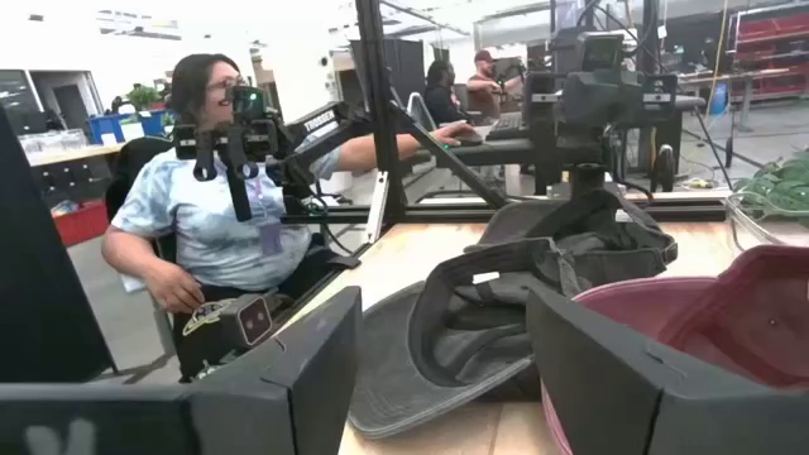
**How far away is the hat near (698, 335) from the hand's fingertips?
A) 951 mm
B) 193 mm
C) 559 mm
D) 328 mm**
D

